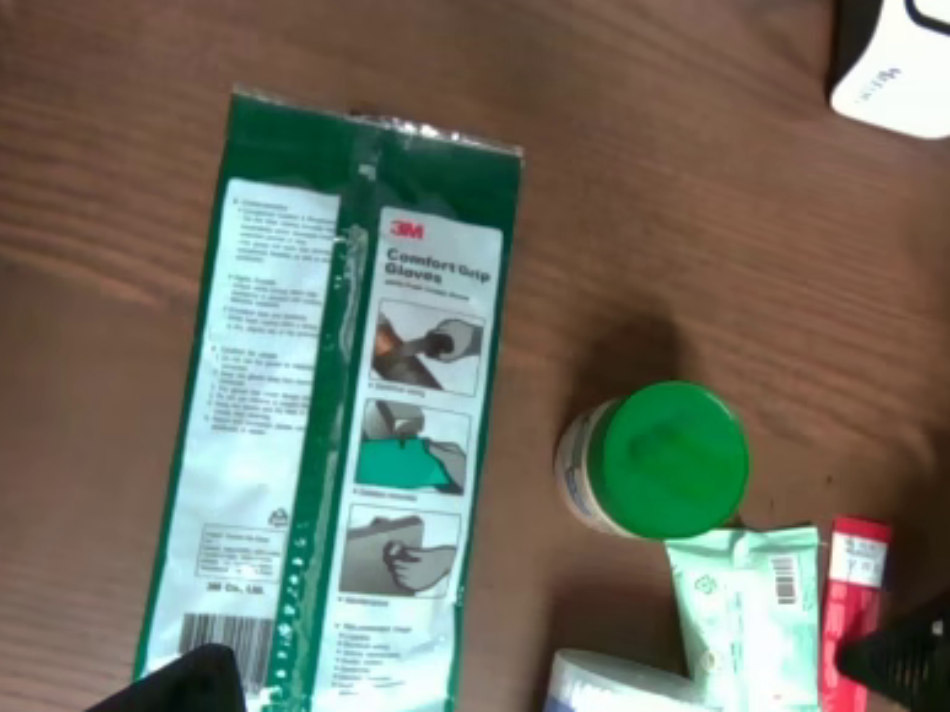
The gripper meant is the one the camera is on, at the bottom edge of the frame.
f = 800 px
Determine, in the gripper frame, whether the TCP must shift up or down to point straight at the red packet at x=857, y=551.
down

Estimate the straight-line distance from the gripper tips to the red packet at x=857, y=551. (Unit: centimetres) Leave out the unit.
38.0

